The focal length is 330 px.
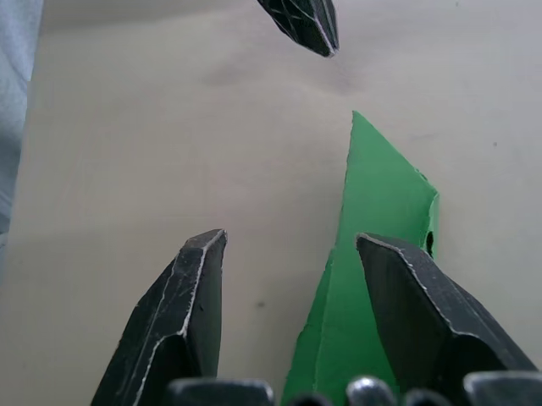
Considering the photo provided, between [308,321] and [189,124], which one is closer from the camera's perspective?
[308,321]

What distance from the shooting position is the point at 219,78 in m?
0.19

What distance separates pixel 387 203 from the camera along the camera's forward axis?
14.1cm

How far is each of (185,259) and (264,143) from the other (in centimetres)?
10.4

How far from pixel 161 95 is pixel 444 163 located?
152 mm

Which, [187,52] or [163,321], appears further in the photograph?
[187,52]

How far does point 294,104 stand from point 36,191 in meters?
0.14

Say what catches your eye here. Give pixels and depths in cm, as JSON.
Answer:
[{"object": "green paper", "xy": [381, 212], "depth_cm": 13.8}]

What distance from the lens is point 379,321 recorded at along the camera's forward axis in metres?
0.08

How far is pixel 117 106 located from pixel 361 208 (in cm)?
14.3

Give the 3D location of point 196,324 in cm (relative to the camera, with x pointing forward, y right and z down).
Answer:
(6.3, -1.4, 2.3)

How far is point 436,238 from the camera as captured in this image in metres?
0.14

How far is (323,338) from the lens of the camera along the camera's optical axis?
0.11 m

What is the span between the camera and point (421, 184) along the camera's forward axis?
0.15m

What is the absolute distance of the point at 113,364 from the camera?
55 mm

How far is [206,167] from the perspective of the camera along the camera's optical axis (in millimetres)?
163

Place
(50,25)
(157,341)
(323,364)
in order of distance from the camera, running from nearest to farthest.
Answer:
(157,341) < (323,364) < (50,25)

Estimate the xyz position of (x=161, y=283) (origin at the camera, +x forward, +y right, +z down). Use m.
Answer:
(0.068, -0.022, 0.017)
